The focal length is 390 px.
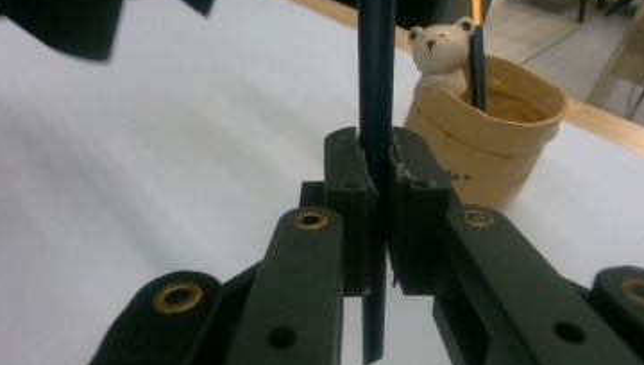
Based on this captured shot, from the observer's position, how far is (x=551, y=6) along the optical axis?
2.935 m

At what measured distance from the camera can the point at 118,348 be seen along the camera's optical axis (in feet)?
0.167

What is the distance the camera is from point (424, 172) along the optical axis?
0.083 m

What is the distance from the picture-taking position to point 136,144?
0.266 meters

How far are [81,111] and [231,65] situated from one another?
12.7 cm

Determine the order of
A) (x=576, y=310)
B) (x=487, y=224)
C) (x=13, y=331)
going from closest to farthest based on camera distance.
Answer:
(x=576, y=310), (x=487, y=224), (x=13, y=331)

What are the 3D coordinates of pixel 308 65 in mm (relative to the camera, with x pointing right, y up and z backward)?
(-12, 111, -368)

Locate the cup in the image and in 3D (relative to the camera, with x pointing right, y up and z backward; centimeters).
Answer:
(491, 138), at (8.1, 2.1, -18.2)

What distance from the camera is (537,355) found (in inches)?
1.73

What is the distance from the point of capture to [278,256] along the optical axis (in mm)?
64

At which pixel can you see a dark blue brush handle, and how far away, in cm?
(376,47), 7.7 cm

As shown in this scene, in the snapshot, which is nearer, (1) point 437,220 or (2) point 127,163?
(1) point 437,220

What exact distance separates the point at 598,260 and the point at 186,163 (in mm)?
256

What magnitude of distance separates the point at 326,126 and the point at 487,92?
0.388 feet

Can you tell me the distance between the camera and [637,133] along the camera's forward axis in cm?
35.8

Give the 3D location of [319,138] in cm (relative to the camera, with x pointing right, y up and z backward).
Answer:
(-0.2, 3.2, -28.5)

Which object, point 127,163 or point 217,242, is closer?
point 217,242

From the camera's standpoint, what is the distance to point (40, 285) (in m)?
0.187

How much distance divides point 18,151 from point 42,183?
0.039 metres
